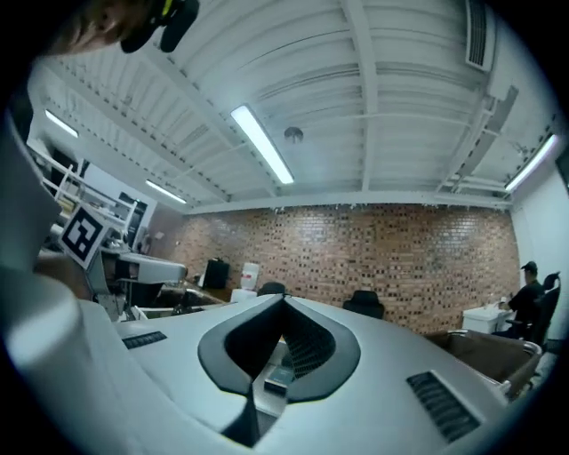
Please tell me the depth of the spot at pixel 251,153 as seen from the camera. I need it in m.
2.57 m

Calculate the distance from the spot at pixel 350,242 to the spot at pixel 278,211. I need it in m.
1.83 m

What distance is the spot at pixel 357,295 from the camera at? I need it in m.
1.76 m

